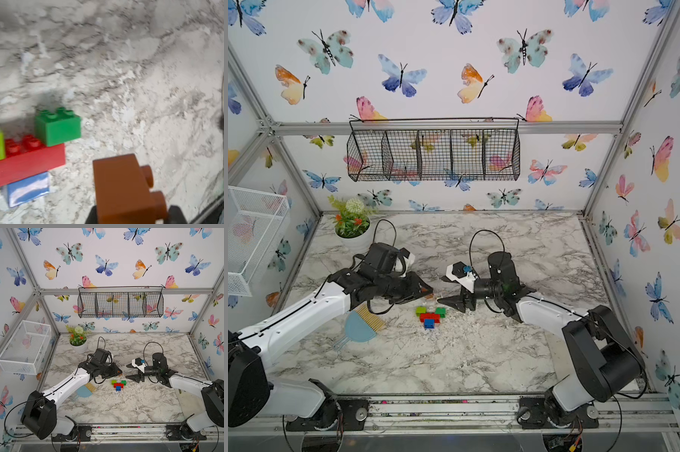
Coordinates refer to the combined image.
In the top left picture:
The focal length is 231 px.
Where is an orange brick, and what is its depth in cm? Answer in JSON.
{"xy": [119, 188], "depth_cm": 8.4}
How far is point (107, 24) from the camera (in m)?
0.259
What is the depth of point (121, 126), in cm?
28.6
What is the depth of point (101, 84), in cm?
26.1
